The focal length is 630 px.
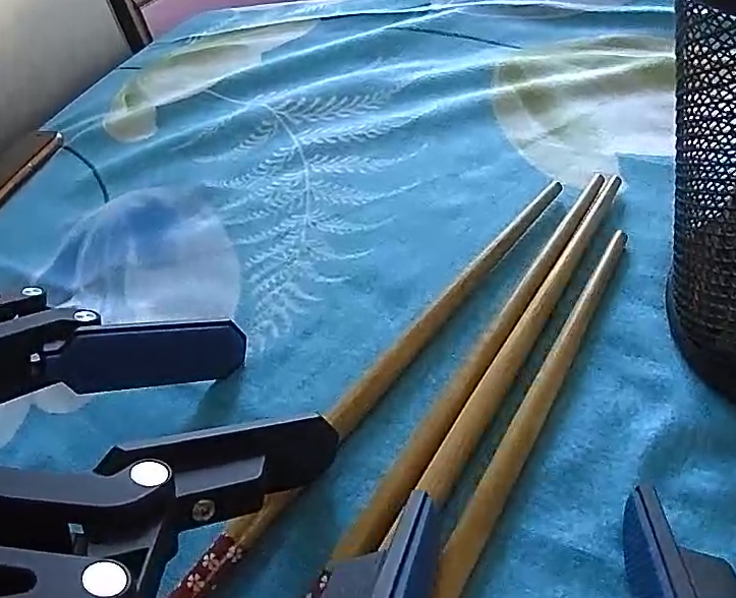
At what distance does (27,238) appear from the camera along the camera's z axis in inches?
12.48

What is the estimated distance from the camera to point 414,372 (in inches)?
6.46

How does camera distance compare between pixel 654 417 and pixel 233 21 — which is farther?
pixel 233 21

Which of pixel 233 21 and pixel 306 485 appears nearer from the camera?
pixel 306 485

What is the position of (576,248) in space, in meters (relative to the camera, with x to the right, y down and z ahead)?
(0.059, -0.015, 0.170)

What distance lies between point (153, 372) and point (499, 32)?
0.780ft

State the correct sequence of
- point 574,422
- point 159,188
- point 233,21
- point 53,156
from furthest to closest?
point 233,21
point 53,156
point 159,188
point 574,422

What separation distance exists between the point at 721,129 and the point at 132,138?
1.107 ft

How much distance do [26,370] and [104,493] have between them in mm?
67

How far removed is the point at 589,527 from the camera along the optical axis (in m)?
0.118

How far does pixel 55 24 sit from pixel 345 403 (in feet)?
1.922

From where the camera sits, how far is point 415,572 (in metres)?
0.096

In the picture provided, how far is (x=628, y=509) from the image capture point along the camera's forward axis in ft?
0.354

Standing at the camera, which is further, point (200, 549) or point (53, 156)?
point (53, 156)

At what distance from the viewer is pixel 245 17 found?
46.5cm

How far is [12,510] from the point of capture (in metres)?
0.094

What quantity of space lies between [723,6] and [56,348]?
0.166 meters

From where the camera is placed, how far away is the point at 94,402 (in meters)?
0.201

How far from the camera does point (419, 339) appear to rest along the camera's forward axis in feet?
0.549

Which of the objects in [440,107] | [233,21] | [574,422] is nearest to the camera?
[574,422]

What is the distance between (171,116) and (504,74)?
20.1cm

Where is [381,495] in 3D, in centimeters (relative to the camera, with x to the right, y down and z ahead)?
(0.2, 4.4, 13.6)

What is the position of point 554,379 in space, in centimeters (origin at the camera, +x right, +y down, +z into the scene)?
(4.4, 1.9, 14.4)
